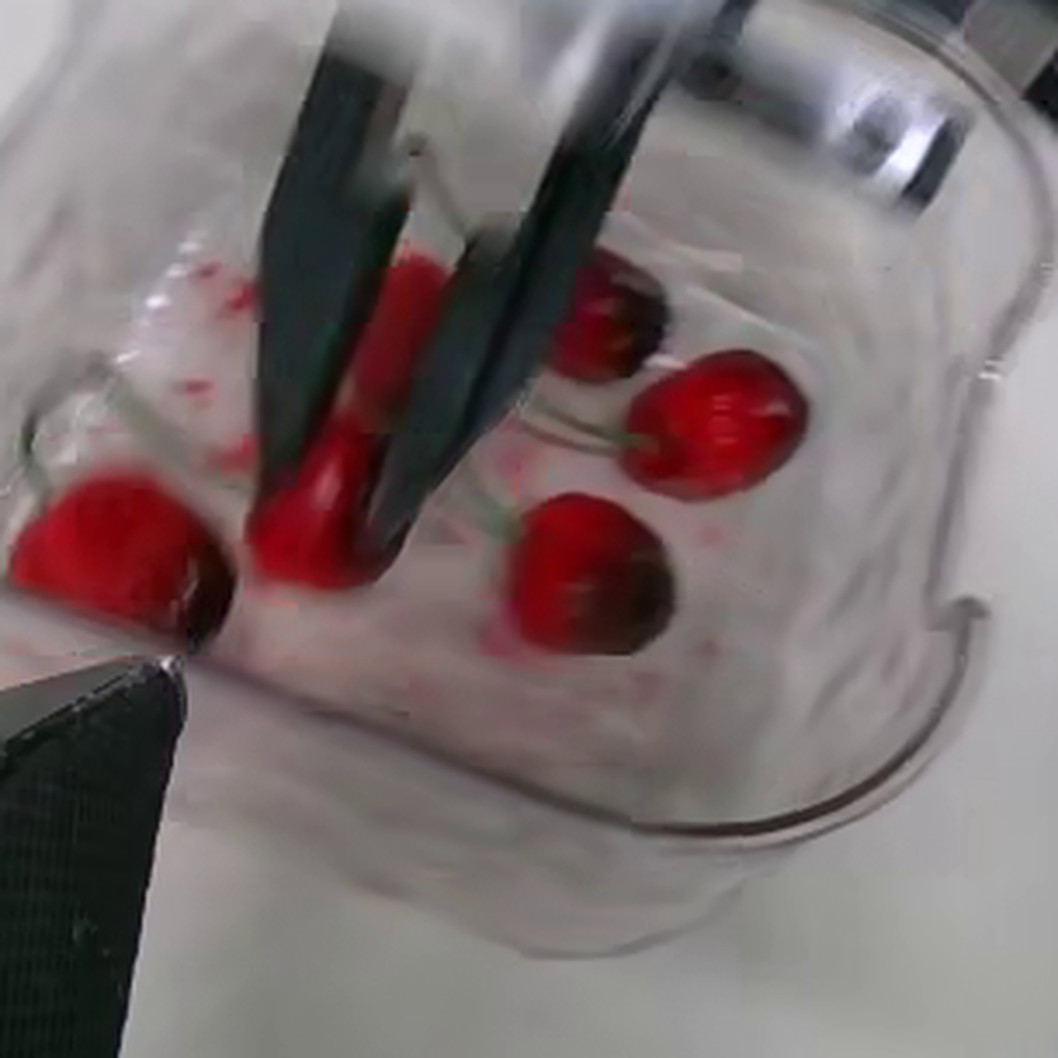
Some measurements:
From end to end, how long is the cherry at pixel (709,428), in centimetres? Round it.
Roughly 3 cm.

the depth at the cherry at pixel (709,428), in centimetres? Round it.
About 25 cm.

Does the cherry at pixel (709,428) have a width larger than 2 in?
no

